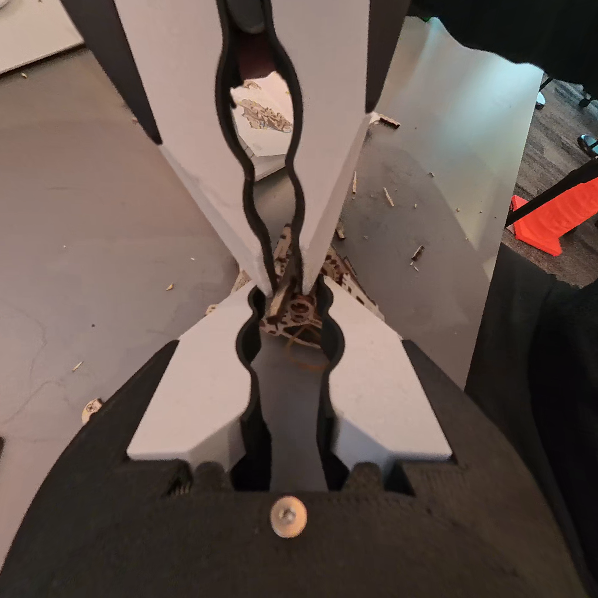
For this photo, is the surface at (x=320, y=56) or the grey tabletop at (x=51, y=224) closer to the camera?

surface at (x=320, y=56)

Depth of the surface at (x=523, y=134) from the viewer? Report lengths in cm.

44.3

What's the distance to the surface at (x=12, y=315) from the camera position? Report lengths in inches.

5.8

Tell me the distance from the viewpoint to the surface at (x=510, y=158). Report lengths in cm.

40.4

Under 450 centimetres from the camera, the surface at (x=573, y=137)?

yes

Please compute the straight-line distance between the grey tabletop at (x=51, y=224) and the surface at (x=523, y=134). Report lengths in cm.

56.8

